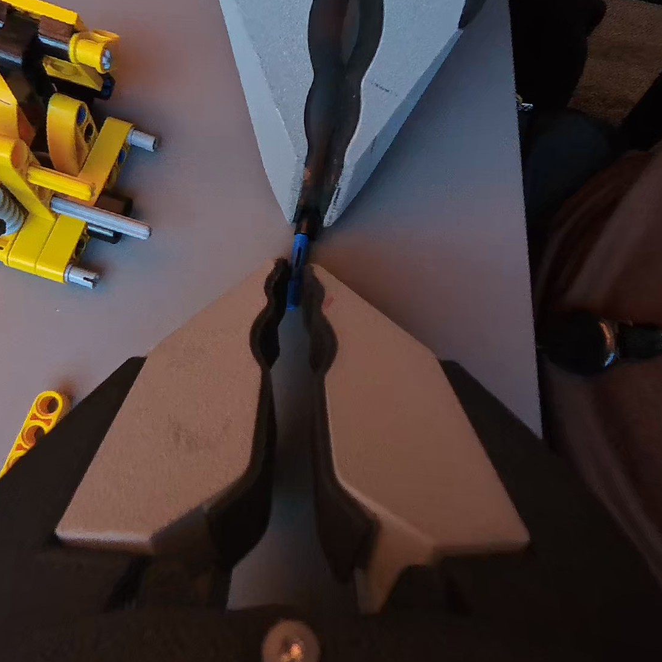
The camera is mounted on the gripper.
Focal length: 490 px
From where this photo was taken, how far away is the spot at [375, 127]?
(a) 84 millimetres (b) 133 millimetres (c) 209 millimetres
(b) 133 millimetres
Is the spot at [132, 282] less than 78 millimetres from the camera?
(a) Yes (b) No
(b) No
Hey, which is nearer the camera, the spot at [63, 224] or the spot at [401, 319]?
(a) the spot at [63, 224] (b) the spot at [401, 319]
(a) the spot at [63, 224]
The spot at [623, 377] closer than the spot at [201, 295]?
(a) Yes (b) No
(b) No
